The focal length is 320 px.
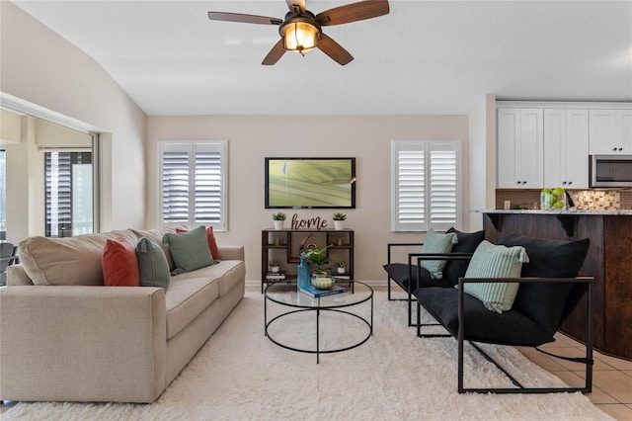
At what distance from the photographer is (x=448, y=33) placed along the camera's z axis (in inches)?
119

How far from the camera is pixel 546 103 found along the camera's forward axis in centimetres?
428

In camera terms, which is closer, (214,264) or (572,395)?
(572,395)

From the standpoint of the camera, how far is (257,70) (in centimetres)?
365

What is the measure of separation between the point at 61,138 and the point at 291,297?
2997 millimetres

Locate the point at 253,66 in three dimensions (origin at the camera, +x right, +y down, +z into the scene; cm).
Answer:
(-70, -160, 359)

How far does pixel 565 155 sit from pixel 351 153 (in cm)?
283

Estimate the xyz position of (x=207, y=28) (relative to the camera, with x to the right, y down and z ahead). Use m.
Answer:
(-1.00, -1.68, 2.97)

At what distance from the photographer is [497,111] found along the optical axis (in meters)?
4.27

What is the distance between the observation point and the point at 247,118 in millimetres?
4645

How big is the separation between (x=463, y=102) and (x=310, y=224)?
2648 mm

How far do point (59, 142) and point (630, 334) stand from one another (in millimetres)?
5308

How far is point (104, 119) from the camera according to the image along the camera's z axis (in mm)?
3721

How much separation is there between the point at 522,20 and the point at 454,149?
1.95m

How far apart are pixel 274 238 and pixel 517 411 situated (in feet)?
11.3

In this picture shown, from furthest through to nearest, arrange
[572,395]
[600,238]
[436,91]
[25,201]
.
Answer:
[436,91]
[25,201]
[600,238]
[572,395]

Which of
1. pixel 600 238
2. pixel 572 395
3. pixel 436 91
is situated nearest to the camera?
pixel 572 395

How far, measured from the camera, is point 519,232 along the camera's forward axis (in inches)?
127

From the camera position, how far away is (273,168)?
182 inches

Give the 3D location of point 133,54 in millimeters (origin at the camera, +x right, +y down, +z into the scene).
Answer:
(-1903, -1624, 3363)

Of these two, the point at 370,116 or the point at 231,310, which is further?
the point at 370,116

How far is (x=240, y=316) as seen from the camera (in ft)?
10.4

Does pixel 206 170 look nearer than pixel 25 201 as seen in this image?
No
